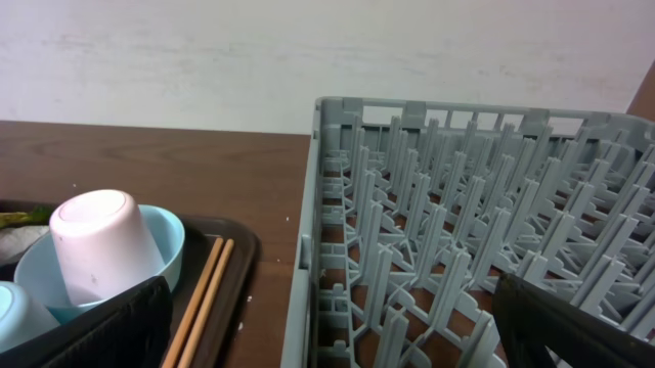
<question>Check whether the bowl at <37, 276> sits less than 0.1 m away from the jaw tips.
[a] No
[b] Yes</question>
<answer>[a] No</answer>
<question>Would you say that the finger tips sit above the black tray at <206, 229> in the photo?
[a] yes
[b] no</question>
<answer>[b] no</answer>
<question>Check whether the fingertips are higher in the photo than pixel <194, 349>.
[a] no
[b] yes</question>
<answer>[b] yes</answer>
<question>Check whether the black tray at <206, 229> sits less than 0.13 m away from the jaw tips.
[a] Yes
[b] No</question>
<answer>[b] No</answer>
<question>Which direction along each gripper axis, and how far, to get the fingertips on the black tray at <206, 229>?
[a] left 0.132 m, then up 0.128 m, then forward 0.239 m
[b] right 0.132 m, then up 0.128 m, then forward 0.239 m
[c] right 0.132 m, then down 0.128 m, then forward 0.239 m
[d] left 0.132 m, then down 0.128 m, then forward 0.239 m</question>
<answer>[d] left 0.132 m, then down 0.128 m, then forward 0.239 m</answer>
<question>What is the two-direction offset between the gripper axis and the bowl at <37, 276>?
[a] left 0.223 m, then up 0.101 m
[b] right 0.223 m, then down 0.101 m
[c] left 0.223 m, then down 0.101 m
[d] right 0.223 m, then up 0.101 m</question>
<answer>[c] left 0.223 m, then down 0.101 m</answer>
